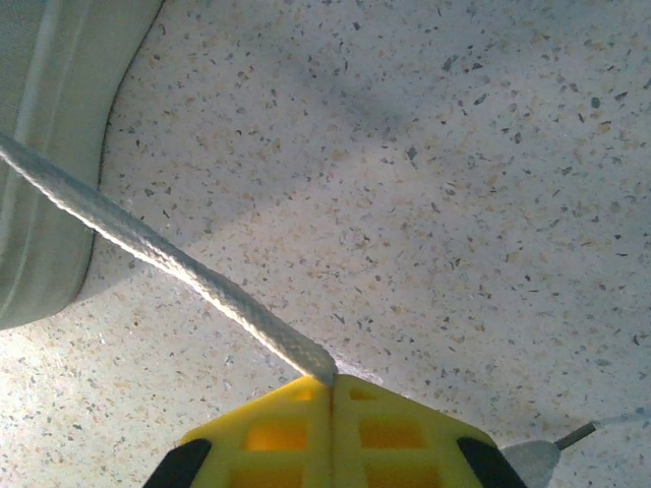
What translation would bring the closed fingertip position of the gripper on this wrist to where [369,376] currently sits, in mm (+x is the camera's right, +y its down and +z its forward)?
(16, 17, 66)

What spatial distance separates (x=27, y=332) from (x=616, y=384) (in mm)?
260

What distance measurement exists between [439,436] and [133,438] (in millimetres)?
184

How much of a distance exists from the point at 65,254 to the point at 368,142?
134 millimetres

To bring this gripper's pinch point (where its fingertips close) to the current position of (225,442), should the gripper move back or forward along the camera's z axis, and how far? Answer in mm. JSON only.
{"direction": "back", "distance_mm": 30}

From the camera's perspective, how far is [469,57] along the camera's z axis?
0.13 metres

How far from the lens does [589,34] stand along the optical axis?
0.12 m

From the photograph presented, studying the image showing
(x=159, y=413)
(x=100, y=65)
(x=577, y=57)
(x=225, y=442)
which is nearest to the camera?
(x=225, y=442)

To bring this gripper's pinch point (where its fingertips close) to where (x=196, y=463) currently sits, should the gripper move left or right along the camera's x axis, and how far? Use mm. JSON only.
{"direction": "left", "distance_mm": 20}

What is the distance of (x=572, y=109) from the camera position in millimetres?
127

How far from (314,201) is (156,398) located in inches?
4.78

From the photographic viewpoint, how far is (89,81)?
0.479 feet

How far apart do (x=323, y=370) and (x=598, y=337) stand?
4.29 inches

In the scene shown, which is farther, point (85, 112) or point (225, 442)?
point (85, 112)

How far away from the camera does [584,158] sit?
129 mm

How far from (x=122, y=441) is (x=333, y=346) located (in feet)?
0.41

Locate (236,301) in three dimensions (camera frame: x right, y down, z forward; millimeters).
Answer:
(-19, 11, 82)

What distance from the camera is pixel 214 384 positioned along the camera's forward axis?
0.18m

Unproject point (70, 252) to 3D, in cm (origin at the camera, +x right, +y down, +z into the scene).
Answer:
(-11.0, 0.2, 16.9)

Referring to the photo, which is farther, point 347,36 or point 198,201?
point 198,201

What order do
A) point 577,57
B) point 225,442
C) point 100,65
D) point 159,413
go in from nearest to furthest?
1. point 225,442
2. point 577,57
3. point 100,65
4. point 159,413

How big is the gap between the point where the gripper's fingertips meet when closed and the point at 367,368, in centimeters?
6.9

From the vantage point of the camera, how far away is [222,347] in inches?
6.82

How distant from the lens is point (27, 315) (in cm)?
16.9

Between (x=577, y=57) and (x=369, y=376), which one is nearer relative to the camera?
(x=577, y=57)

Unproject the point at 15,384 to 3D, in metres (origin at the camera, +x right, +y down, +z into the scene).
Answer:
(-0.164, 0.072, 0.207)

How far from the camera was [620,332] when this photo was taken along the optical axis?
0.441ft
